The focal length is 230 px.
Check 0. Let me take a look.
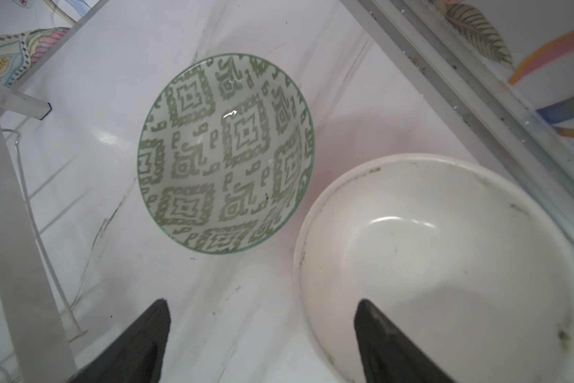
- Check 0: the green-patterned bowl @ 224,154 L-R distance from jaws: Left: 3.2 cm
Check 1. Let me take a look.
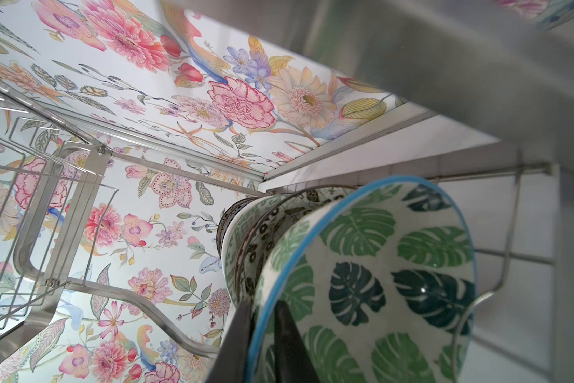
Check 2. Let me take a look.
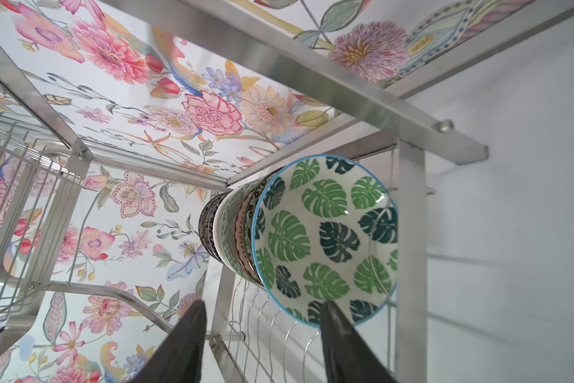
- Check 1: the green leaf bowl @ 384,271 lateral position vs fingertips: Right: 7.3 cm
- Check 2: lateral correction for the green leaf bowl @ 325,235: Right: 5.9 cm
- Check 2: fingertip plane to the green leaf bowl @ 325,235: 11.4 cm
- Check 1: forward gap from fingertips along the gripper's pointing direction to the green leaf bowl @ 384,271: 3.9 cm
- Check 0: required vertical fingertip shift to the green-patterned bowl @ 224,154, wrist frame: Up: 2.3 cm
